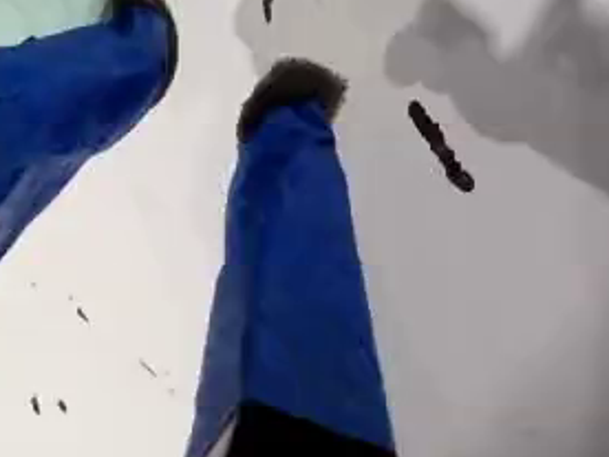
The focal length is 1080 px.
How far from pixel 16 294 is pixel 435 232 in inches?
4.58

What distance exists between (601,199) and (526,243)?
0.015m

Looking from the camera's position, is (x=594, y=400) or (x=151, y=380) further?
(x=151, y=380)

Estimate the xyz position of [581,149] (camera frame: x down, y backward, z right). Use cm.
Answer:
(-1.2, -16.7, 4.2)

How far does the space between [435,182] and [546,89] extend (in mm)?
25

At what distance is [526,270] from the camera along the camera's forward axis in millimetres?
176

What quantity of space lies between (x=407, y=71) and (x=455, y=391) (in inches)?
2.18

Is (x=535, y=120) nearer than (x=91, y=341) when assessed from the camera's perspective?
Yes

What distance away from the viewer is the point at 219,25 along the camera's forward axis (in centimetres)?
20.3

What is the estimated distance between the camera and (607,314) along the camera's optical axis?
0.170m

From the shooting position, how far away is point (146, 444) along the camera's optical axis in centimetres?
23.8

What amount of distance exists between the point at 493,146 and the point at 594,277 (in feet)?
0.084

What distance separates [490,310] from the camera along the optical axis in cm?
18.2

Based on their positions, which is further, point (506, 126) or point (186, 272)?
point (186, 272)

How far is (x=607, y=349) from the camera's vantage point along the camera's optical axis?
6.73 inches

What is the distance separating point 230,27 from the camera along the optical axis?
0.202 metres

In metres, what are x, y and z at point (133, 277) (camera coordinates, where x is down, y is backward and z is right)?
(0.010, -0.231, -0.037)

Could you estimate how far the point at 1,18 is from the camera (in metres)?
0.235

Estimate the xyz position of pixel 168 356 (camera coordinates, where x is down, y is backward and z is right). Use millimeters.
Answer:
(27, -229, -29)

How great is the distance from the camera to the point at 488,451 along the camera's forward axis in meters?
0.187

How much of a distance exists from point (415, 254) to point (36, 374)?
0.368ft
